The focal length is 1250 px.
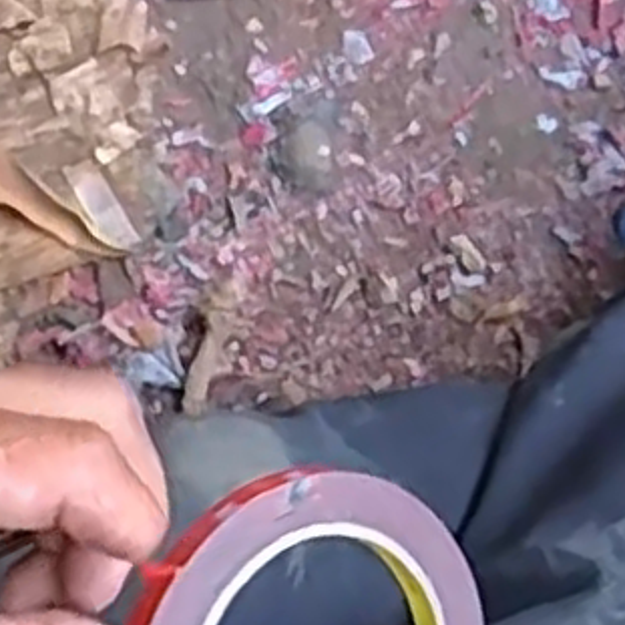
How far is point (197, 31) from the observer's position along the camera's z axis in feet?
2.918

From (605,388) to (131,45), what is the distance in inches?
17.22

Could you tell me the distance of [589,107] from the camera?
0.871 metres

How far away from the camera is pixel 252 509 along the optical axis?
0.989 feet

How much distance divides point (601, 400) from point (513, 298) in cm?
20.9

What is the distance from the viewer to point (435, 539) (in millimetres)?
336

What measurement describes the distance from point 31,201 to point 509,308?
1.053 ft

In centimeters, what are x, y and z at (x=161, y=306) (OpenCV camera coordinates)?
(-9.6, -0.4, 80.1)

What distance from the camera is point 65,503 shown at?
0.247 metres

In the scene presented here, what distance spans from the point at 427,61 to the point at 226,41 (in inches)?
5.66

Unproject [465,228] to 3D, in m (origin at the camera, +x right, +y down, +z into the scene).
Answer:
(0.102, -0.057, 0.839)

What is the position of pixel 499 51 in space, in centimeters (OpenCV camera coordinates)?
(13.3, -18.6, 88.8)

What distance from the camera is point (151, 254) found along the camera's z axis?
0.815m

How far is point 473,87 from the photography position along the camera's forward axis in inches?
34.52

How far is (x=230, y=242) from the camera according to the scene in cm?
82.6

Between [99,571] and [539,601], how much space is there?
0.284 metres

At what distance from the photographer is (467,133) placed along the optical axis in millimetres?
863
